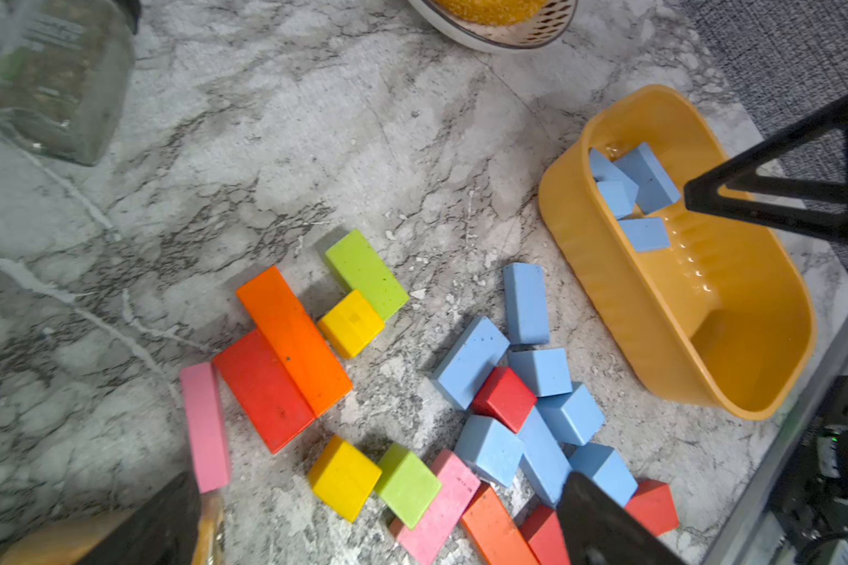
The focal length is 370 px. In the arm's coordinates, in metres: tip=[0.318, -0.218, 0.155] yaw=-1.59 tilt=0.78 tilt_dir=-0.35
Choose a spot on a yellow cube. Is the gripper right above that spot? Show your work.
Yellow cube: pixel (345, 474)
Where the gripper would land: (301, 430)
Error right in the image ≈ 0.021 m
Error up in the image ≈ -0.019 m
Image right, in the arm's axes = (cos(yaw), sin(yaw)) = (cos(-1.59), sin(-1.59)) = (-0.019, -1.000)
Image up, in the arm's axes = (-sin(yaw), cos(yaw)) = (1.000, -0.019)
Move = error right × image right + error up × image up = 0.021 × (-0.019, -1.000) + (-0.019) × (1.000, -0.019) = (-0.019, -0.021) m
Goal = tip + move = (0.318, -0.218) + (-0.019, -0.021) = (0.299, -0.239) m
Distance to move = √((-0.019)² + (-0.021)²) = 0.028 m
Lined up (within 0.02 m)? 0.028 ≥ 0.02, so no
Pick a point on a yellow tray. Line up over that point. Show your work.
Yellow tray: pixel (704, 307)
Where the gripper would land: (301, 430)
Error right in the image ≈ 0.379 m
Error up in the image ≈ 0.093 m
Image right, in the arm's axes = (cos(yaw), sin(yaw)) = (cos(-1.59), sin(-1.59)) = (-0.019, -1.000)
Image up, in the arm's axes = (-sin(yaw), cos(yaw)) = (1.000, -0.019)
Move = error right × image right + error up × image up = 0.379 × (-0.019, -1.000) + 0.093 × (1.000, -0.019) = (0.086, -0.381) m
Goal = tip + move = (0.318, -0.218) + (0.086, -0.381) = (0.404, -0.599) m
Distance to move = √(0.086² + (-0.381)²) = 0.391 m
Lined up before moving (within 0.02 m)? 0.391 ≥ 0.02, so no
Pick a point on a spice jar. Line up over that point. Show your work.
Spice jar: pixel (55, 89)
Where the gripper would land: (301, 430)
Error right in the image ≈ -0.137 m
Error up in the image ≈ 0.161 m
Image right, in the arm's axes = (cos(yaw), sin(yaw)) = (cos(-1.59), sin(-1.59)) = (-0.019, -1.000)
Image up, in the arm's axes = (-sin(yaw), cos(yaw)) = (1.000, -0.019)
Move = error right × image right + error up × image up = -0.137 × (-0.019, -1.000) + 0.161 × (1.000, -0.019) = (0.164, 0.134) m
Goal = tip + move = (0.318, -0.218) + (0.164, 0.134) = (0.482, -0.084) m
Distance to move = √(0.164² + 0.134²) = 0.212 m
Lined up before moving (within 0.02 m)? 0.212 ≥ 0.02, so no
